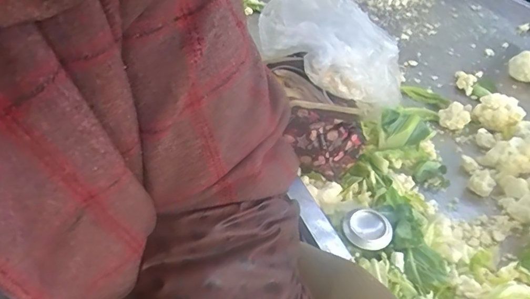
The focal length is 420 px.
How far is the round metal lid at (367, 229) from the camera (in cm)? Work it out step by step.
Opposite edges: (342, 229), (392, 229)
Real span ≈ 6.6 cm
Span in the image = 392 - 342 = 50 px
Depth = focal length * real span / span in the image = 420 * 6.6 / 50 = 55.4 cm
